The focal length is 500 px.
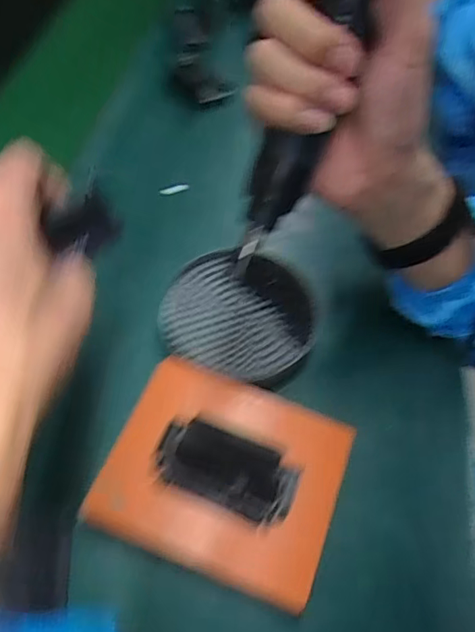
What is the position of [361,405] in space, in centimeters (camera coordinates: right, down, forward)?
(8.7, 6.3, 34.9)

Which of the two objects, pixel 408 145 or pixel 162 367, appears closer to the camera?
pixel 408 145

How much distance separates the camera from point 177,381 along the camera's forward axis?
336 mm

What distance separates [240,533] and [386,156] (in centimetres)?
22.4

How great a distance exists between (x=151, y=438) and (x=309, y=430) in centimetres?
10.1

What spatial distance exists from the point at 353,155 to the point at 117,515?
0.783ft

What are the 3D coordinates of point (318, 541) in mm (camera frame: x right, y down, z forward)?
(47, 133, 294)

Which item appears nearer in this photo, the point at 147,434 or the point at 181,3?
the point at 147,434

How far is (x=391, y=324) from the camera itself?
0.398 metres

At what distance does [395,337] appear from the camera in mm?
394

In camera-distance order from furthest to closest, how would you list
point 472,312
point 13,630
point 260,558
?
point 472,312 > point 260,558 > point 13,630

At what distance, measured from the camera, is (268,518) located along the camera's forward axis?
0.297 metres

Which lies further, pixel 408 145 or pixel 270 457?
pixel 270 457

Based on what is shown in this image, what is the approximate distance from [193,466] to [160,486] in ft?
0.085

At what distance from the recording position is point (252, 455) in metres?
0.318

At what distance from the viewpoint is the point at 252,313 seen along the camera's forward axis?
38.0 centimetres

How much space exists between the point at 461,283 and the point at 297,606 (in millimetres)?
230

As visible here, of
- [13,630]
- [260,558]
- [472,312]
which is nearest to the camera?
[13,630]

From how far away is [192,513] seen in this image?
0.967 ft

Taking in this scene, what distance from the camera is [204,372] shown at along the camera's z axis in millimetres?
347

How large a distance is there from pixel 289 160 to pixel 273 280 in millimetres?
149

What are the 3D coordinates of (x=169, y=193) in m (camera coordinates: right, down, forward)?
(-0.062, -0.112, 0.458)

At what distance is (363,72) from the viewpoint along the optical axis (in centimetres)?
23.1
